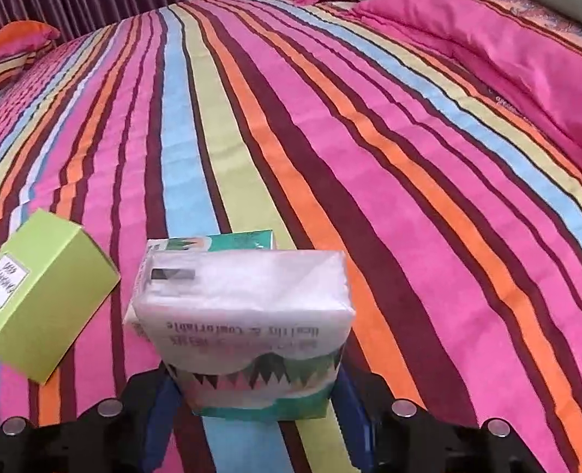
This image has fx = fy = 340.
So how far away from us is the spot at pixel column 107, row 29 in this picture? about 0.899 m
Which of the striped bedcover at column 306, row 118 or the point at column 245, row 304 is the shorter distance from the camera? the point at column 245, row 304
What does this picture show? A dark gripper is at a white and teal package above a brightly striped bedcover, with a green box off to the left.
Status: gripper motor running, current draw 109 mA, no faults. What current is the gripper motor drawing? The gripper motor is drawing 109 mA.
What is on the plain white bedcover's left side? The bedcover is multicoloured and striped, not plain white; a green box is on its left.
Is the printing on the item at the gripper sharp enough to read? No, the printing is too blurred to read clearly.
